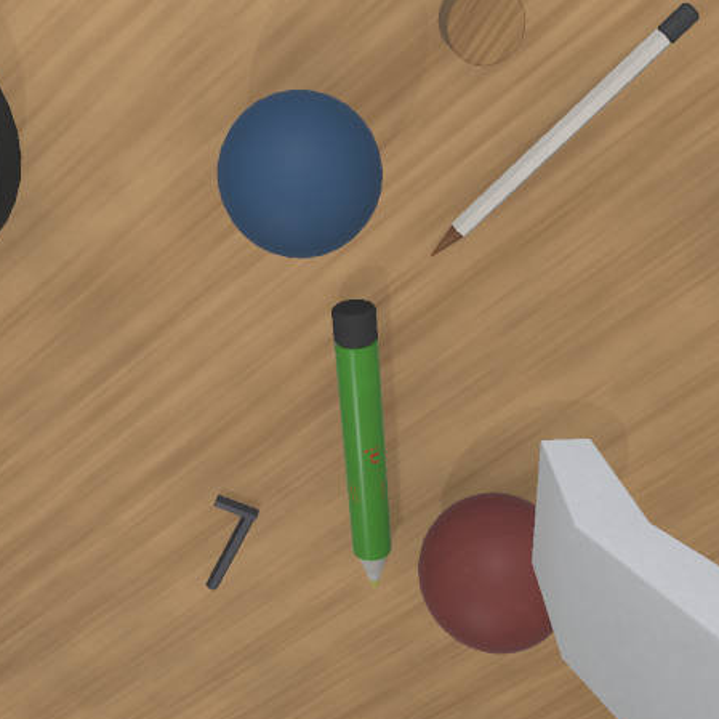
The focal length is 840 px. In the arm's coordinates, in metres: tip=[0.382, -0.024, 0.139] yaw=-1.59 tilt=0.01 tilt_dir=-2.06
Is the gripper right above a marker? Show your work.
Marker: at (362, 431)
Spot straight below the gripper: (292, 193)
Error right in the picture ≈ 0.020 m
Error up in the picture ≈ -0.114 m
Picture right, in the arm's axes = (cos(yaw), sin(yaw)) = (cos(-1.59), sin(-1.59)) = (-0.019, -1.000)
Picture up, in the arm's axes = (-sin(yaw), cos(yaw)) = (1.000, -0.019)
Move = error right × picture right + error up × picture up = 0.020 × (-0.019, -1.000) + (-0.114) × (1.000, -0.019) = (-0.114, -0.018) m
Target = tip + move = (0.382, -0.024) + (-0.114, -0.018) = (0.268, -0.042) m
Distance to move = √((-0.114)² + (-0.018)²) = 0.115 m
Lined up (within 0.02 m)? 0.115 ≥ 0.02, so no
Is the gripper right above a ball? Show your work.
Ball: at (300, 173)
Spot straight below the gripper: (292, 193)
Error right in the picture ≈ 0.003 m
Error up in the picture ≈ 0.006 m
Picture right, in the arm's axes = (cos(yaw), sin(yaw)) = (cos(-1.59), sin(-1.59)) = (-0.019, -1.000)
Picture up, in the arm's axes = (-sin(yaw), cos(yaw)) = (1.000, -0.019)
Move = error right × picture right + error up × picture up = 0.003 × (-0.019, -1.000) + 0.006 × (1.000, -0.019) = (0.006, -0.003) m
Target = tip + move = (0.382, -0.024) + (0.006, -0.003) = (0.388, -0.027) m
Distance to move = √(0.006² + (-0.003)²) = 0.007 m
Lined up (within 0.02 m)? 0.007 < 0.02, so yes
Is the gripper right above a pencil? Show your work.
Pencil: at (572, 124)
Spot straight below the gripper: (292, 193)
Error right in the picture ≈ 0.100 m
Error up in the picture ≈ 0.007 m
Picture right, in the arm's axes = (cos(yaw), sin(yaw)) = (cos(-1.59), sin(-1.59)) = (-0.019, -1.000)
Picture up, in the arm's axes = (-sin(yaw), cos(yaw)) = (1.000, -0.019)
Move = error right × picture right + error up × picture up = 0.100 × (-0.019, -1.000) + 0.007 × (1.000, -0.019) = (0.005, -0.100) m
Target = tip + move = (0.382, -0.024) + (0.005, -0.100) = (0.387, -0.124) m
Distance to move = √(0.005² + (-0.100)²) = 0.100 m
Lined up (within 0.02 m)? 0.100 ≥ 0.02, so no
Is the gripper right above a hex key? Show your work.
Hex key: at (234, 538)
Spot straight below the gripper: (292, 193)
Error right in the picture ≈ -0.041 m
Error up in the picture ≈ -0.176 m
Picture right, in the arm's axes = (cos(yaw), sin(yaw)) = (cos(-1.59), sin(-1.59)) = (-0.019, -1.000)
Picture up, in the arm's axes = (-sin(yaw), cos(yaw)) = (1.000, -0.019)
Move = error right × picture right + error up × picture up = -0.041 × (-0.019, -1.000) + (-0.176) × (1.000, -0.019) = (-0.175, 0.044) m
Target = tip + move = (0.382, -0.024) + (-0.175, 0.044) = (0.207, 0.020) m
Distance to move = √((-0.175)² + 0.044²) = 0.180 m
Lined up (within 0.02 m)? 0.180 ≥ 0.02, so no
